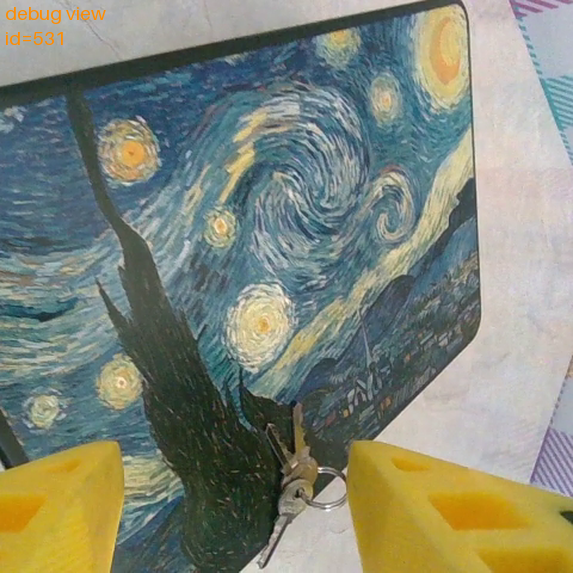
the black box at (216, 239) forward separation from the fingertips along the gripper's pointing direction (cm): 7.2
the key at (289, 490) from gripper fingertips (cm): 10.4
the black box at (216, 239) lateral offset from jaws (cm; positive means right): -0.5
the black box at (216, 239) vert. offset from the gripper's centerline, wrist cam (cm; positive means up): 2.1
